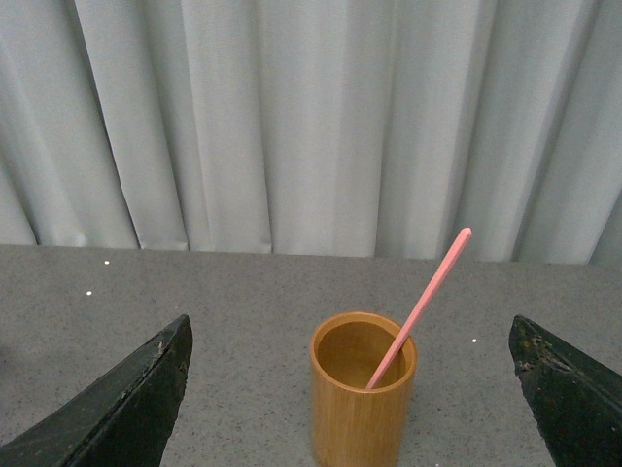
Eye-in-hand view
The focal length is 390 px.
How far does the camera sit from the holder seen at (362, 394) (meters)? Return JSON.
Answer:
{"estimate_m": 0.268}
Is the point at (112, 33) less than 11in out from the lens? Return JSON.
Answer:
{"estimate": false}
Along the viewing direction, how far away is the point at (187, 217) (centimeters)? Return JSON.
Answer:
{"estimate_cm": 62.9}
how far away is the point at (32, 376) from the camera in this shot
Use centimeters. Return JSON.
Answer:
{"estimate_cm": 42.8}
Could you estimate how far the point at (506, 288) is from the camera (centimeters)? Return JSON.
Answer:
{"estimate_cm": 56.1}
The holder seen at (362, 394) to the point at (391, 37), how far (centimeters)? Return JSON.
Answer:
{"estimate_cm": 43.7}
